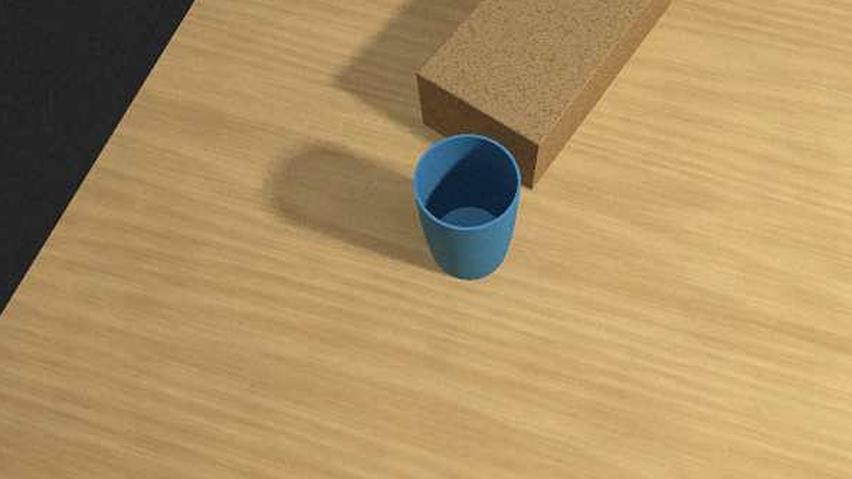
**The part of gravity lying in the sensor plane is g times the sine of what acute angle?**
about 23°

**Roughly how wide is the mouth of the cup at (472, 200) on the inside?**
about 5.0 centimeters

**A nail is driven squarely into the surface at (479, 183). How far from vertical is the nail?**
about 88°

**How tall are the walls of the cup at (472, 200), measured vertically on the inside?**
about 7.9 centimeters

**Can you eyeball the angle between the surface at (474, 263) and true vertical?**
about 3°

